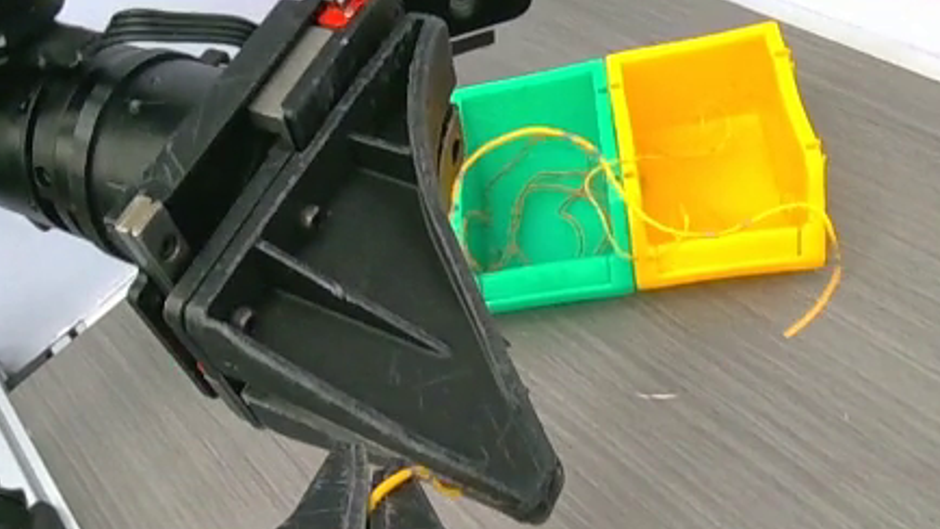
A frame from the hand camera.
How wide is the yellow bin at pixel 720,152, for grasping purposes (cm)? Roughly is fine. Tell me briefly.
Width-wise, the yellow bin at pixel 720,152 comes in at 12cm.

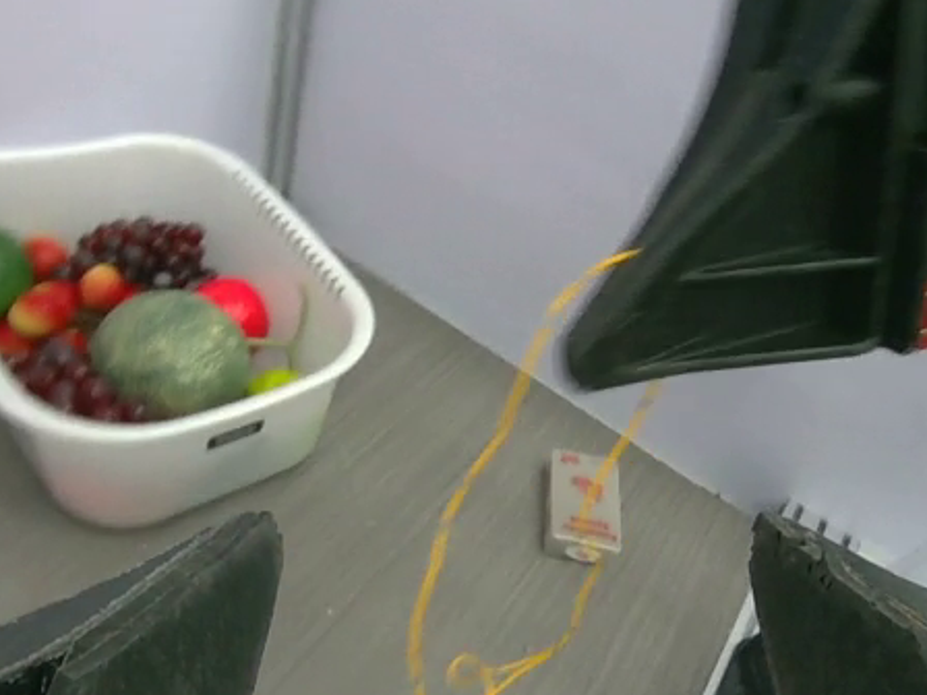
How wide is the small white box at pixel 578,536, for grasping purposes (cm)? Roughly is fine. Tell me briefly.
Width-wise, the small white box at pixel 578,536 comes in at 7cm.

